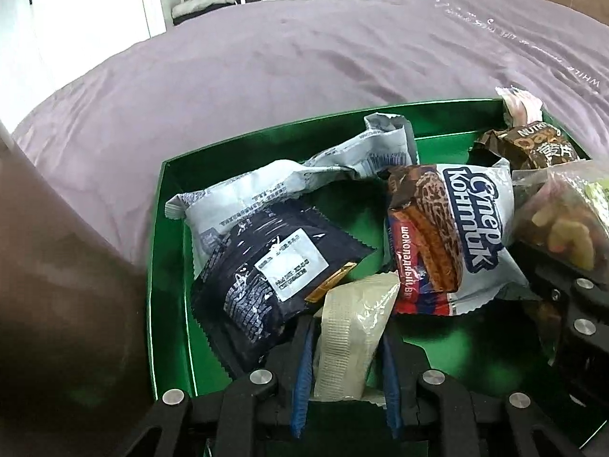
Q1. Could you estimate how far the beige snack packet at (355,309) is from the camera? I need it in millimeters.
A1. 102 mm.

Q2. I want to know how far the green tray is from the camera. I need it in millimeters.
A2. 92 mm.

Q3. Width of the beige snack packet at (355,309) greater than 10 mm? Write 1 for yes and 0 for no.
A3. 1

